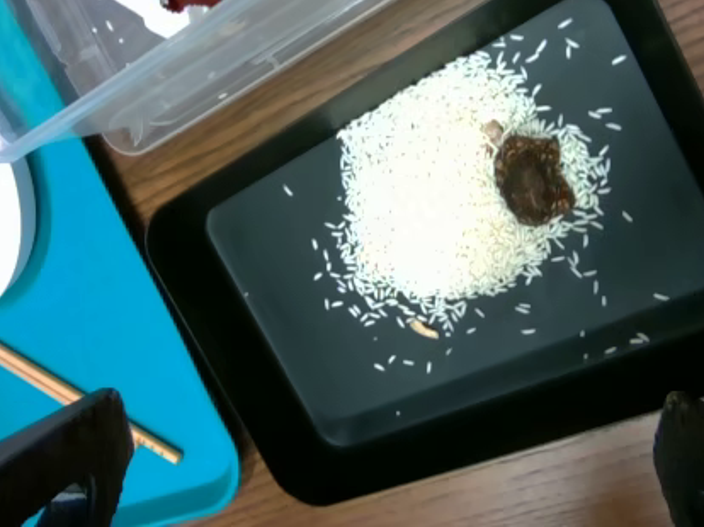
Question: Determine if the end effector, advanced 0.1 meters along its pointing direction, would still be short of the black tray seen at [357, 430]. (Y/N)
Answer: Y

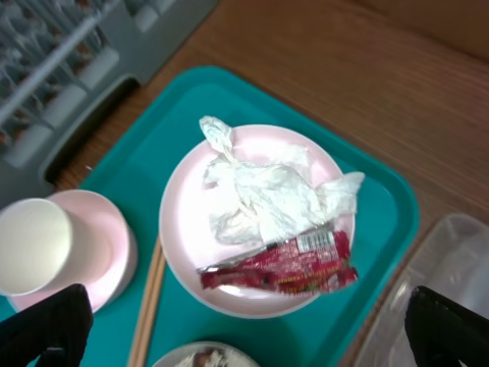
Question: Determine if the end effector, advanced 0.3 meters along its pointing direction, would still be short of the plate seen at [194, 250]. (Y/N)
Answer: N

